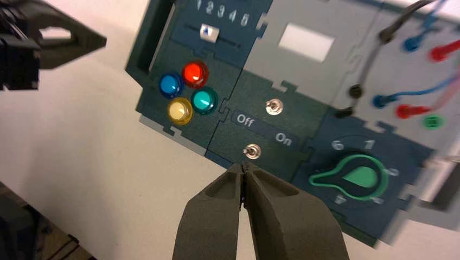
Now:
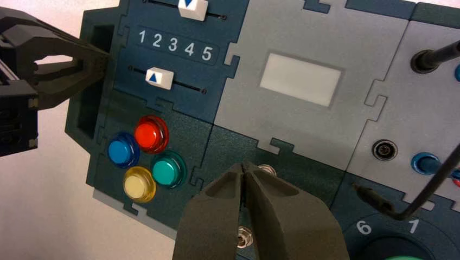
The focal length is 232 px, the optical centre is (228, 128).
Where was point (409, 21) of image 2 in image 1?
[380, 9]
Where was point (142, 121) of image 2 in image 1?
[190, 63]
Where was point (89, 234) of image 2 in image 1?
[114, 170]
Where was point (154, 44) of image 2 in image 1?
[207, 8]
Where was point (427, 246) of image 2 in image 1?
[377, 157]
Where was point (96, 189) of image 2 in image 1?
[142, 115]
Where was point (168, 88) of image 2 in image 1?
[214, 40]
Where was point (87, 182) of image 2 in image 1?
[136, 109]
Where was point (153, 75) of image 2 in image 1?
[206, 29]
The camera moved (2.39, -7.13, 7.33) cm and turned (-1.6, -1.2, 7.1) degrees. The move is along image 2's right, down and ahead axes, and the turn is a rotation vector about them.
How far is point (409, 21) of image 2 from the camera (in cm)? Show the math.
Match in image 1: (380, 9)
Lens distortion: small
Without the rotation = (380, 9) rotated by (1.6, 1.2, -7.1) degrees = (373, -20)
Shift in y = -20 - 21 = -41 px
Pixels from centre = -20 - 128 = -148 px
Depth = (focal length * move down - pixels from centre * move ahead) / shift = (232 * (-7.13) - (-148) * 7.33) / (-41) = (-1654.16 - (-1084.84)) / (-41) = -569.32 / (-41) = 13.9 cm
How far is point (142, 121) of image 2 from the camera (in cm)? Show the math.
Match in image 1: (190, 63)
Lens distortion: small
Without the rotation = (190, 63) rotated by (1.6, 1.2, -7.1) degrees = (187, 61)
Shift in y = 61 - 121 = -60 px
Pixels from centre = 61 - 128 = -67 px
Depth = (focal length * move down - pixels from centre * move ahead) / shift = (232 * (-7.13) - (-67) * 7.33) / (-60) = (-1654.16 - (-491.11)) / (-60) = -1163.05 / (-60) = 19.4 cm
